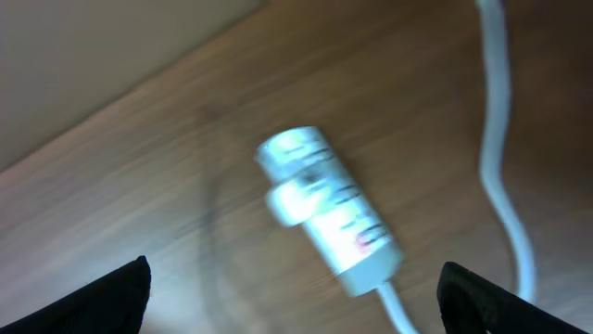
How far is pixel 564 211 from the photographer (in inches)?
12.95

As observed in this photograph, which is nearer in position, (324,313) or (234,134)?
(324,313)

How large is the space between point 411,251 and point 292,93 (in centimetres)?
24.4

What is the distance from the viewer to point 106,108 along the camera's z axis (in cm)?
43.3

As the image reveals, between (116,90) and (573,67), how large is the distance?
59.6cm

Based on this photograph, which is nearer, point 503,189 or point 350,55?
point 503,189

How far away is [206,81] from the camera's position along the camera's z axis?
1.369 feet

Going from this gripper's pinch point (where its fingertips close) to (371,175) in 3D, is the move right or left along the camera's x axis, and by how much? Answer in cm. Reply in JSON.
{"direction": "right", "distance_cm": 9.4}

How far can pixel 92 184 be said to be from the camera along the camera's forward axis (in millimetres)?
416

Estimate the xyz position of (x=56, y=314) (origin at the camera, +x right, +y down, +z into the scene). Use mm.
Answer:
(-48, 30, 60)

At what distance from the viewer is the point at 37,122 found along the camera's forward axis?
42.0 cm

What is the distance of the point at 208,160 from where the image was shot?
15.67 inches

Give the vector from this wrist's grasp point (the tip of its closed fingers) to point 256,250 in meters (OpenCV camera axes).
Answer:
(-0.046, 0.068, 0.275)

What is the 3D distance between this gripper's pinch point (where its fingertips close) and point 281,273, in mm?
283

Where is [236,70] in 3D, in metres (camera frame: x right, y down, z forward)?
(-0.078, -0.131, 0.414)

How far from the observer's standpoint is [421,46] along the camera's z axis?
384mm

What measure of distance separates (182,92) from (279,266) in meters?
0.269

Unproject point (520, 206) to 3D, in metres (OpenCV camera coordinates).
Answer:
(0.256, 0.046, 0.336)

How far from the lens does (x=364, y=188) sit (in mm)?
364

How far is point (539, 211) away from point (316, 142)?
262mm

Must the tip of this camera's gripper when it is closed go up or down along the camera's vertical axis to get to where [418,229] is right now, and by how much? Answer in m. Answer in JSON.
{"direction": "down", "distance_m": 0.039}

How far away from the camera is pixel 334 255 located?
333 mm

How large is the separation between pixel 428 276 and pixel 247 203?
228mm

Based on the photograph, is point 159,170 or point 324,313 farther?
point 159,170

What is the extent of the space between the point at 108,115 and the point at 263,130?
23.1 cm
